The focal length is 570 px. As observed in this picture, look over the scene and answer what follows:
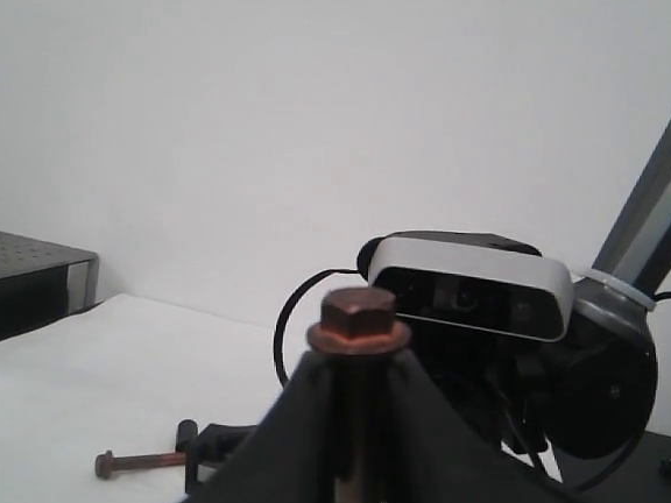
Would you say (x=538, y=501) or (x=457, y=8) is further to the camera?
(x=457, y=8)

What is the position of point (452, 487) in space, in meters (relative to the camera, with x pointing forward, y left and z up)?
(0.070, -0.014, -0.028)

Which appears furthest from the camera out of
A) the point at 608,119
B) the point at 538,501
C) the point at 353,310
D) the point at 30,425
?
the point at 608,119

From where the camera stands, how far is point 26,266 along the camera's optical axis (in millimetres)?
769

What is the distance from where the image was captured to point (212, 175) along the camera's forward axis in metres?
0.815

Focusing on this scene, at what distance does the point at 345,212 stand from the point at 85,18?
0.456 meters

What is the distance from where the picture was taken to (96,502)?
41.8cm

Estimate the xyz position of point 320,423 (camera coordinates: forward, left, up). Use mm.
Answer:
(88, 2, -26)

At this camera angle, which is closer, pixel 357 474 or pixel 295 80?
pixel 357 474

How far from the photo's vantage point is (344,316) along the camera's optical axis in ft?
0.322

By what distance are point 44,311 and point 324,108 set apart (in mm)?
465

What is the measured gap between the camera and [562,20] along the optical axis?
2.216 ft

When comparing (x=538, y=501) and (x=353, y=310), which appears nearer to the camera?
(x=538, y=501)

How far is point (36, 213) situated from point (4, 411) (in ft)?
1.514

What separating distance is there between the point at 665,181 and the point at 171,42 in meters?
0.666

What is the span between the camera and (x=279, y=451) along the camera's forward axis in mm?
80

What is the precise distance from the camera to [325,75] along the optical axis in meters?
0.752

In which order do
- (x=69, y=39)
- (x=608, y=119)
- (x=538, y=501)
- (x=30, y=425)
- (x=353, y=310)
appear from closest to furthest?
(x=538, y=501)
(x=353, y=310)
(x=30, y=425)
(x=608, y=119)
(x=69, y=39)

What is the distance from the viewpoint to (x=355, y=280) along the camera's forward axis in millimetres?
788

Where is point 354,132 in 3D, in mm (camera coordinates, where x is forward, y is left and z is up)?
(757, -25, 158)

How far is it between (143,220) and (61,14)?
31.0cm

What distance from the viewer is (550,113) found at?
2.286ft

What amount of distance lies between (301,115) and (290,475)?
728 mm
